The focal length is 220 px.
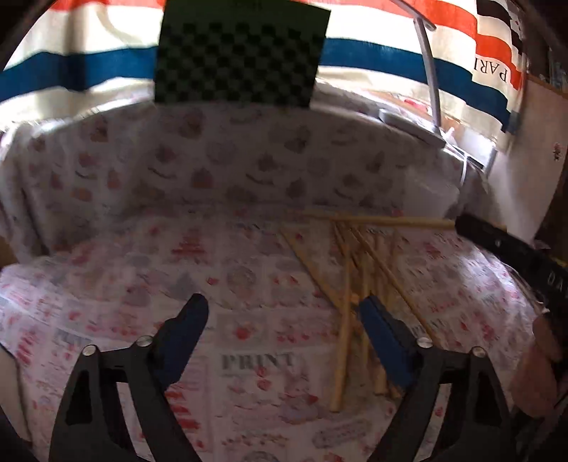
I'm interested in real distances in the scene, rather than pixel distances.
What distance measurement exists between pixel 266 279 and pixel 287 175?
152 mm

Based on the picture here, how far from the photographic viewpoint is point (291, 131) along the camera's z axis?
0.816ft

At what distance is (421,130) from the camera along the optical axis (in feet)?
0.937

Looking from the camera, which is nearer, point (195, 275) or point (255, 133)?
point (195, 275)

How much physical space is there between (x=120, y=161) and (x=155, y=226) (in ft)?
0.329

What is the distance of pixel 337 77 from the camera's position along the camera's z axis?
30.2 cm

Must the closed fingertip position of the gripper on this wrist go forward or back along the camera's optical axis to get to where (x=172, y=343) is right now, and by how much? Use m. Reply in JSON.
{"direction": "back", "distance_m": 0.061}

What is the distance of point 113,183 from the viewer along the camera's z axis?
0.723 feet

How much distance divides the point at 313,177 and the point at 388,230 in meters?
0.147

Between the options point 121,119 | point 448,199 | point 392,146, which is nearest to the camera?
point 121,119

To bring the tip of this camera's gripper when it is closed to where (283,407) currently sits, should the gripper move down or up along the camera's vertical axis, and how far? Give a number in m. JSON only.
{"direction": "down", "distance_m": 0.079}

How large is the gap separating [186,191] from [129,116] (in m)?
0.131

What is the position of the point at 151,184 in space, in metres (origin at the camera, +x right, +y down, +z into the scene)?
(-0.173, -0.070, 0.245)

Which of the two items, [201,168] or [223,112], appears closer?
[223,112]

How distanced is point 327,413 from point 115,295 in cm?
20.2

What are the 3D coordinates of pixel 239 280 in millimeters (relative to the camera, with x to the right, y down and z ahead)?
(-41, 40, 199)

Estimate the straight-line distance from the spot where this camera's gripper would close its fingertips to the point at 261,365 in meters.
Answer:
0.060

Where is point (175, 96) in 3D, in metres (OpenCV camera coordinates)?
(-0.110, -0.146, 0.171)

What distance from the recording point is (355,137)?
270 millimetres

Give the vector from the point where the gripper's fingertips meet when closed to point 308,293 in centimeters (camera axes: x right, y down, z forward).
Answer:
(2.4, 1.7, 7.0)

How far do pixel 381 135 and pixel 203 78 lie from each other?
25.0 centimetres

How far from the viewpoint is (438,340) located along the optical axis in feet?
0.544

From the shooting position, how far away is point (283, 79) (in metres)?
0.185

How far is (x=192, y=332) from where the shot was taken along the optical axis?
8.6 cm

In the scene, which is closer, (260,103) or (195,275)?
(195,275)

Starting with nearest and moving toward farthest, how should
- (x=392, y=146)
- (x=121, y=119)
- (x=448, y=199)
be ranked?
(x=121, y=119) → (x=448, y=199) → (x=392, y=146)

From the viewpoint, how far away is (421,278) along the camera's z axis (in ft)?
0.784
